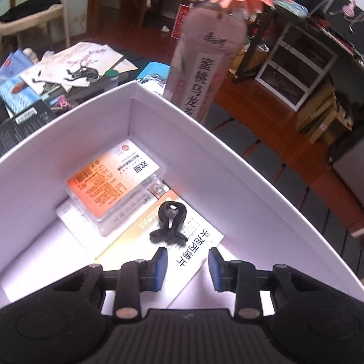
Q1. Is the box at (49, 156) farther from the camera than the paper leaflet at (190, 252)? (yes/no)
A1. No

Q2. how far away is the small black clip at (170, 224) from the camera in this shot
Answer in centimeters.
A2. Roughly 18.4 cm.

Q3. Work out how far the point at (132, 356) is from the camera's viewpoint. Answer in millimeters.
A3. It's 35 mm away.

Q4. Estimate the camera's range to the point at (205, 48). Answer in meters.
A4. It's roughly 0.161 m from the lens.

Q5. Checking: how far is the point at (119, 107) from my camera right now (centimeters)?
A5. Close to 15.8 cm.

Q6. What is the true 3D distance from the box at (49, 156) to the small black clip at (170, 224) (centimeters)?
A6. About 11.7 cm.

